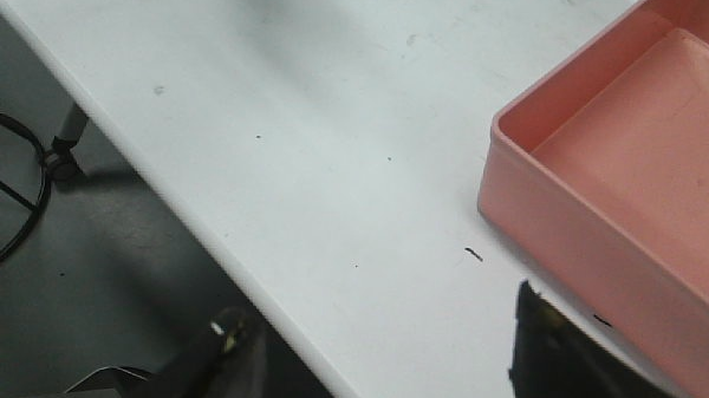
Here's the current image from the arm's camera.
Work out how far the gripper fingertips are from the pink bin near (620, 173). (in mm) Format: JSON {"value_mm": 402}
